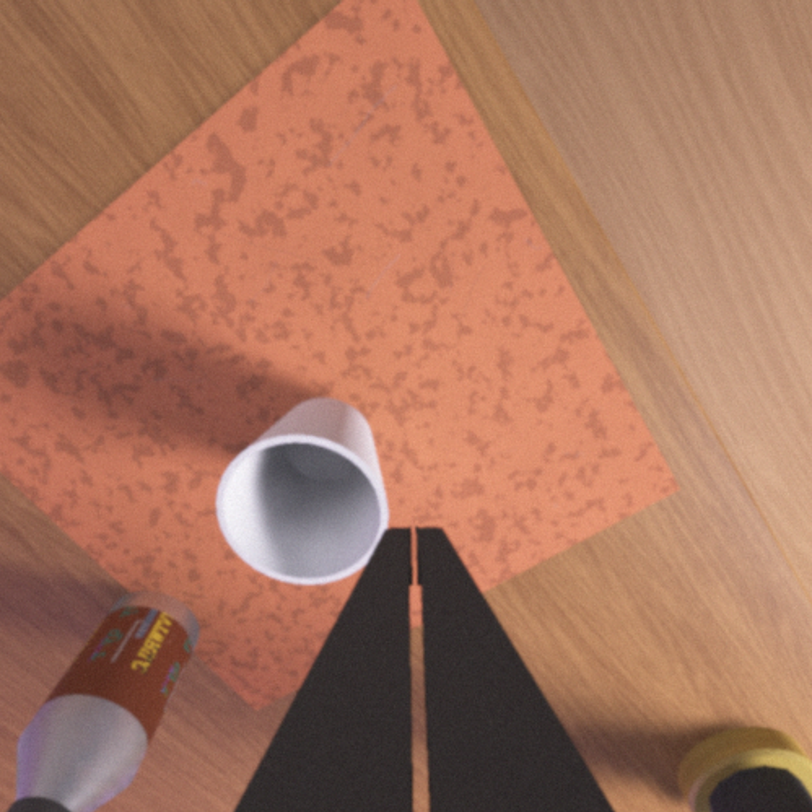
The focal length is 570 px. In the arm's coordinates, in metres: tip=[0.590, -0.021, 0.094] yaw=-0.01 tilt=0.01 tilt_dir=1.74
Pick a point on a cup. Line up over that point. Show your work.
Cup: at (306, 495)
Where the gripper would land: (409, 354)
Gap right in the image ≈ -0.057 m
Gap up in the image ≈ -0.071 m
Image right, in the arm's axes = (cos(yaw), sin(yaw)) = (cos(-0.01), sin(-0.01)) = (1.000, -0.010)
Image up, in the arm's axes = (-sin(yaw), cos(yaw)) = (0.010, 1.000)
Move = gap right × image right + gap up × image up = -0.057 × (1.000, -0.010) + (-0.071) × (0.010, 1.000) = (-0.058, -0.070) m
New position = tip + move = (0.590, -0.021) + (-0.058, -0.070) = (0.532, -0.091) m
Length of the move = √((-0.058)² + (-0.070)²) = 0.091 m
Lined up before moving (within 0.02 m)? 0.091 ≥ 0.02, so no
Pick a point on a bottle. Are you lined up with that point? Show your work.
Bottle: at (95, 726)
Where the gripper would land: (409, 354)
Gap right in the image ≈ -0.154 m
Gap up in the image ≈ -0.152 m
Image right, in the arm's axes = (cos(yaw), sin(yaw)) = (cos(-0.01), sin(-0.01)) = (1.000, -0.010)
Image up, in the arm's axes = (-sin(yaw), cos(yaw)) = (0.010, 1.000)
Move = gap right × image right + gap up × image up = -0.154 × (1.000, -0.010) + (-0.152) × (0.010, 1.000) = (-0.156, -0.150) m
New position = tip + move = (0.590, -0.021) + (-0.156, -0.150) = (0.434, -0.171) m
Length of the move = √((-0.156)² + (-0.150)²) = 0.216 m
Lined up (within 0.02 m)? 0.216 ≥ 0.02, so no
